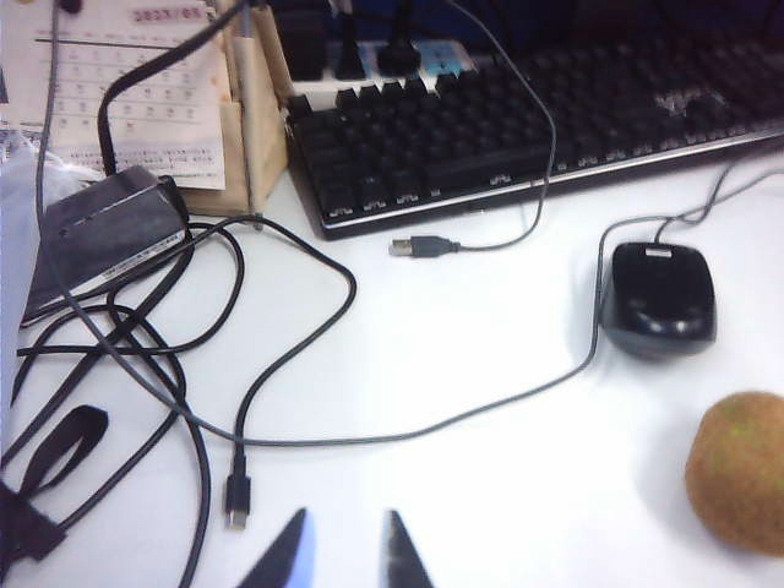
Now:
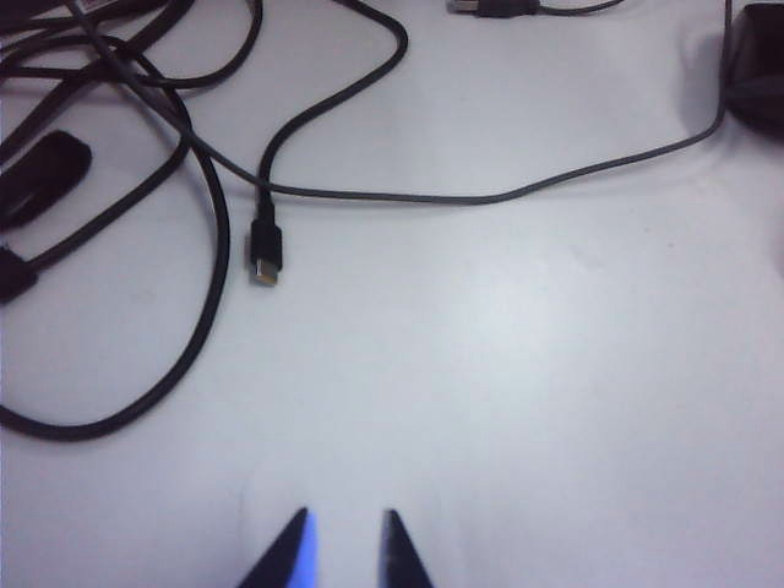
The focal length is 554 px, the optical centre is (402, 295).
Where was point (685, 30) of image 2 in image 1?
[578, 256]
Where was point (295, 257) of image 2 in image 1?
[261, 502]
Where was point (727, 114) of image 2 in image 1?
[602, 342]
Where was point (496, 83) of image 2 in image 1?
[425, 321]
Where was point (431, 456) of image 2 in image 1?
out of view
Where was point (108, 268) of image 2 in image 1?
[118, 522]
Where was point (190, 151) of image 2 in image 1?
[184, 405]
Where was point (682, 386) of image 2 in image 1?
out of view
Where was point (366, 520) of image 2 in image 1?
out of view
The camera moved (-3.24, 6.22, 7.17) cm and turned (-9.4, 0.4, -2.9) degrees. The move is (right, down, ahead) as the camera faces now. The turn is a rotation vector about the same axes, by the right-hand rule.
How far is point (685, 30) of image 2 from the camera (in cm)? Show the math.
Match in image 1: (578, 256)
Lens distortion: small
With the camera's turn undone = (578, 256) rotated by (9.4, -0.4, 2.9) degrees = (582, 172)
Parallax in y = 172 - 30 = 142 px
Pixels from centre = 172 - 295 = -123 px
Depth = (focal length * move down - pixels from centre * move ahead) / parallax = (554 * 6.22 - (-123) * 7.17) / 142 = (3445.88 - (-881.91)) / 142 = 4327.79 / 142 = 30.5 cm
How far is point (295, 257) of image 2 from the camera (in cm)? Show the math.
Match in image 1: (261, 502)
Lens distortion: small
With the camera's turn undone = (261, 502) rotated by (9.4, -0.4, 2.9) degrees = (256, 397)
Parallax in y = 397 - 257 = 140 px
Pixels from centre = 397 - 295 = 102 px
Depth = (focal length * move down - pixels from centre * move ahead) / parallax = (554 * 6.22 - 102 * 7.17) / 140 = (3445.88 - 731.34) / 140 = 2714.54 / 140 = 19.4 cm
